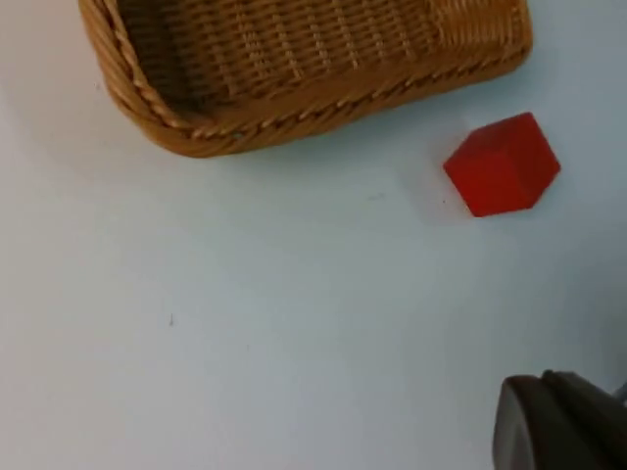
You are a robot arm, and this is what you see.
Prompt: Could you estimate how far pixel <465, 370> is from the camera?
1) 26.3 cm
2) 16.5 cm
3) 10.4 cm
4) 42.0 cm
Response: 4

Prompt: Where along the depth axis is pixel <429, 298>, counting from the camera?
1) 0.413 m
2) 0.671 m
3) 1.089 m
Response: 1

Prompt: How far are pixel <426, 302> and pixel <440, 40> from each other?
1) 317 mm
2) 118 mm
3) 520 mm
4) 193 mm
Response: 4

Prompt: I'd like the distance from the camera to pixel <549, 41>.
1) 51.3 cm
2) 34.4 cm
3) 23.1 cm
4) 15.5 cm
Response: 1

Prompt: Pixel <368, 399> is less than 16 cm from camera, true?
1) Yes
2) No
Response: 2

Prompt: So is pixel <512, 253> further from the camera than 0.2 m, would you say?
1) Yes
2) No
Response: 1

